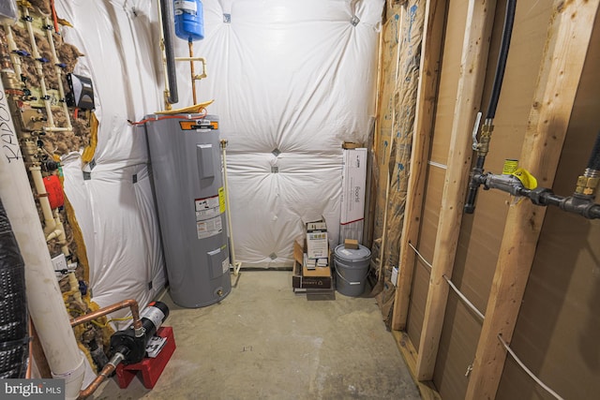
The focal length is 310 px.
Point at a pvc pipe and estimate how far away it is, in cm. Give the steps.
Position in the image: (229, 212)
Endpoints: (222, 140), (236, 275)
Size in pixels = sqrt((236 - 222)^2 + (275 - 140)^2) = 136 px
Physical size: about 121.7 cm
Distance = focal length * physical size / size in pixels = 310 * 121.7 / 136 = 277.4 cm
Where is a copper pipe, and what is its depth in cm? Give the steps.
Position in the image: (111, 310)
Endpoints: (71, 319), (139, 310)
Size in pixels = sqrt((139 - 71)^2 + (319 - 310)^2) = 69 px
Physical size: about 35.5 cm
Distance = focal length * physical size / size in pixels = 310 * 35.5 / 69 = 159.5 cm
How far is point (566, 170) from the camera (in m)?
1.01
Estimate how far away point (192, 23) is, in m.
2.05
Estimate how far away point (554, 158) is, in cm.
101.2
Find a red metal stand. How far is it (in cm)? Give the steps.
Position in the image: (148, 363)
Endpoints: (121, 388), (174, 339)
Size in pixels = sqrt((174 - 121)^2 + (388 - 339)^2) = 72 px
Physical size: about 39.5 cm
Distance = focal length * physical size / size in pixels = 310 * 39.5 / 72 = 170.1 cm
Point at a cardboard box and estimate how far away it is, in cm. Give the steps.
Position in the image: (352, 194)
Endpoints: (350, 238), (355, 149)
Size in pixels = sqrt((355 - 350)^2 + (238 - 149)^2) = 89 px
Physical size: about 75.8 cm
Distance = focal length * physical size / size in pixels = 310 * 75.8 / 89 = 264.0 cm
